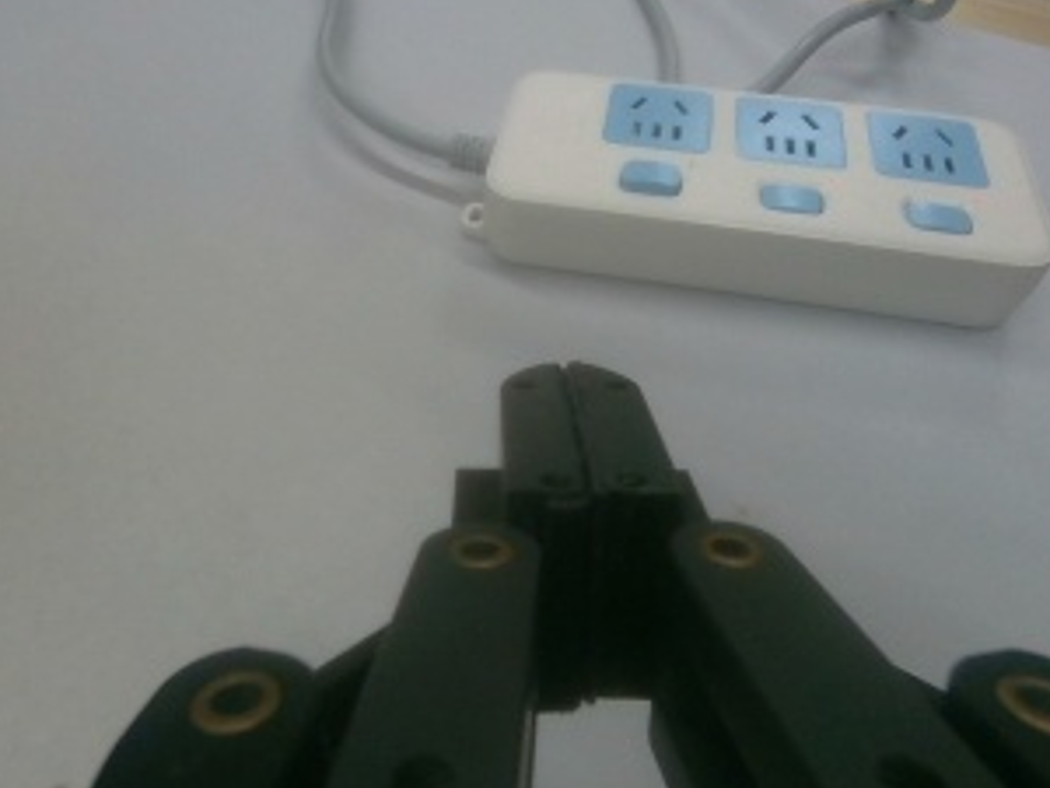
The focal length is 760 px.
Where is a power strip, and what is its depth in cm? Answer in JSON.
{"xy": [855, 208], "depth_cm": 22.3}
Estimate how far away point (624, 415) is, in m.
0.10
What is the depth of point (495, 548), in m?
0.07
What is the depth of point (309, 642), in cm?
17.7
